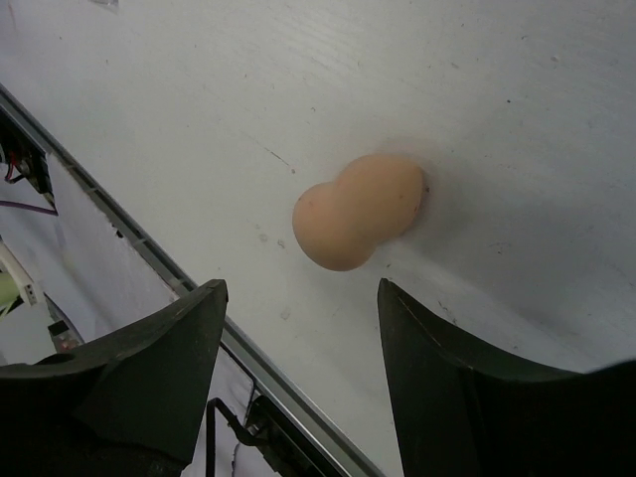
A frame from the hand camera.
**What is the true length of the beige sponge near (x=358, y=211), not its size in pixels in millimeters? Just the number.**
56

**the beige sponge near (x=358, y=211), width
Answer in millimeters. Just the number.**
31

